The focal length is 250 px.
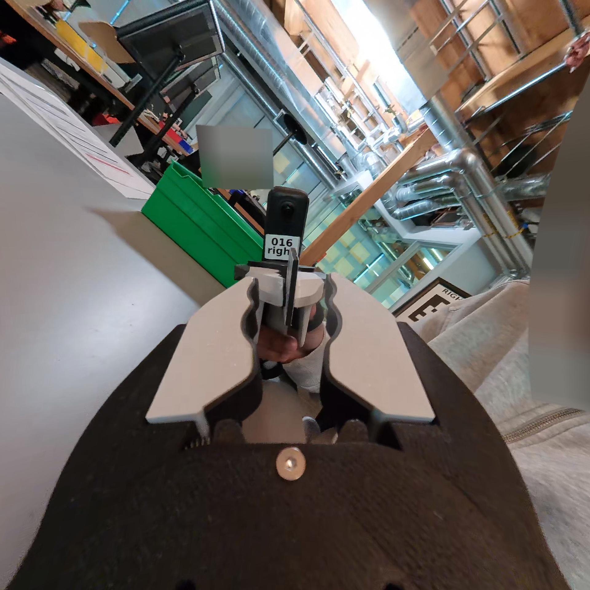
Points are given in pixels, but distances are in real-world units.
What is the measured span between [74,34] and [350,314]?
3044 millimetres

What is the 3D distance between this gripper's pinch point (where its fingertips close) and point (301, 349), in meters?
0.189

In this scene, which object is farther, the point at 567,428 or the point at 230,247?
the point at 230,247

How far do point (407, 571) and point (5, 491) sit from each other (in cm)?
14.1

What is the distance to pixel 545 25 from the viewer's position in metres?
1.933

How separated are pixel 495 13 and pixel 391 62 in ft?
3.034

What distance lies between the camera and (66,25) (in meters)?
1.844

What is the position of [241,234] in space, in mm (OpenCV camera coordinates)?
(-92, -105, 428)

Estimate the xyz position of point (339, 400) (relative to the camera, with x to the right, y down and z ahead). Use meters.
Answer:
(0.013, 0.030, 0.071)

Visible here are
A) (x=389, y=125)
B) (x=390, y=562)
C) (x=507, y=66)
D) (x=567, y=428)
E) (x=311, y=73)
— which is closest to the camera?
(x=390, y=562)

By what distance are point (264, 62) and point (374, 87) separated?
10.128ft

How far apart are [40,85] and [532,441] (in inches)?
38.69

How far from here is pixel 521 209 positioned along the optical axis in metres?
2.834

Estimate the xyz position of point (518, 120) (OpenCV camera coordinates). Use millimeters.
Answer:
(2324, -1819, 2577)

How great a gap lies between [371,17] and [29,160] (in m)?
2.836

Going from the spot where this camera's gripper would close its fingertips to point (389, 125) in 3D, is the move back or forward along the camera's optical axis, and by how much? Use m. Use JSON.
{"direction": "forward", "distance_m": 3.498}

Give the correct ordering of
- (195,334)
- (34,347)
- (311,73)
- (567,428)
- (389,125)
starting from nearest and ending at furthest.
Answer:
(195,334), (34,347), (567,428), (389,125), (311,73)

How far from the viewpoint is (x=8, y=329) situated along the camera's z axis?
5.28 inches

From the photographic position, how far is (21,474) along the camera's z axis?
0.325 ft

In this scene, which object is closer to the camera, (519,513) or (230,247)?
(519,513)

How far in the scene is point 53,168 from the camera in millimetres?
305

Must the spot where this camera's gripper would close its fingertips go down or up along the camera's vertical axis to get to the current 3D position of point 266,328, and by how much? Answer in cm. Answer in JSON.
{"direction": "down", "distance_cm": 4.3}

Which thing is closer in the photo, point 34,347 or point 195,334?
point 195,334

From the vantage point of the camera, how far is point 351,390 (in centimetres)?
6.8

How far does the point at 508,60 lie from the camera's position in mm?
2268

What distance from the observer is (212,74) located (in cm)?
121.9

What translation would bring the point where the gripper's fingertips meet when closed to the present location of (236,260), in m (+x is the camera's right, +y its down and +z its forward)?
(-0.104, -0.052, 0.300)
